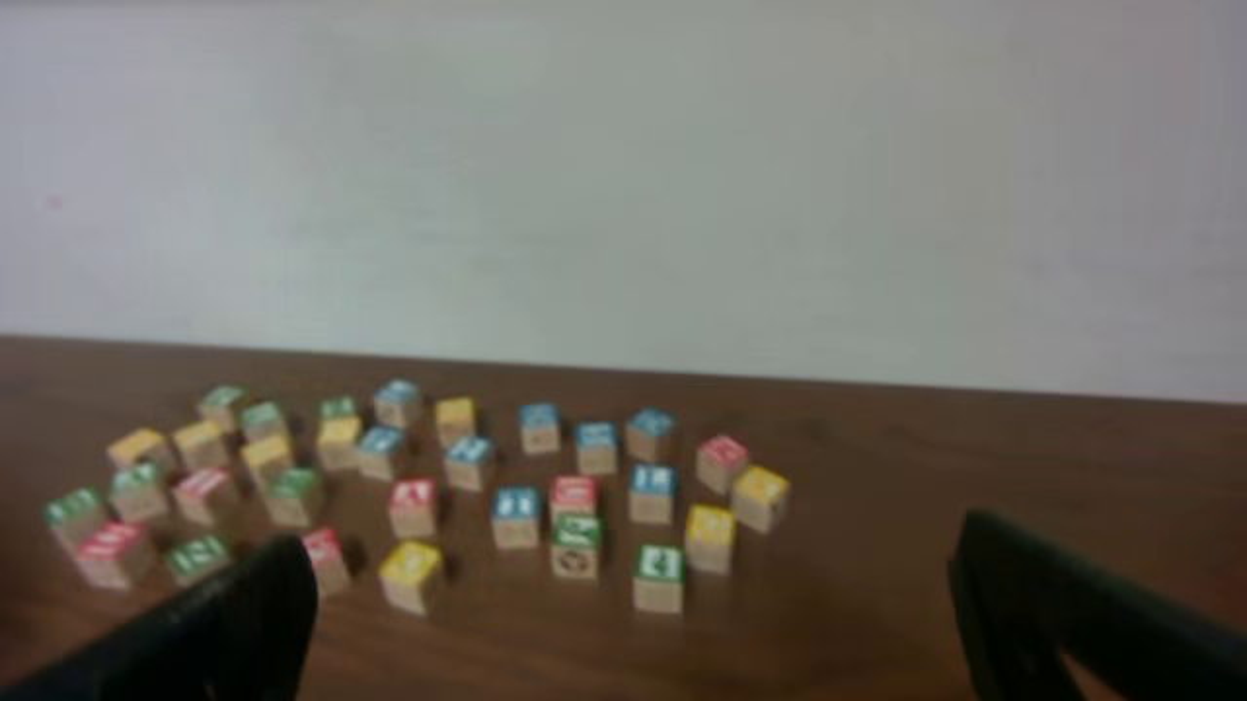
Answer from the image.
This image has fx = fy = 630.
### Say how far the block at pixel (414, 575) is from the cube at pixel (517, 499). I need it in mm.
88 millimetres

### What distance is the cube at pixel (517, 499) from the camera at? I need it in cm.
46.1 centimetres

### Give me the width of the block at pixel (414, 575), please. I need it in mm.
38 millimetres

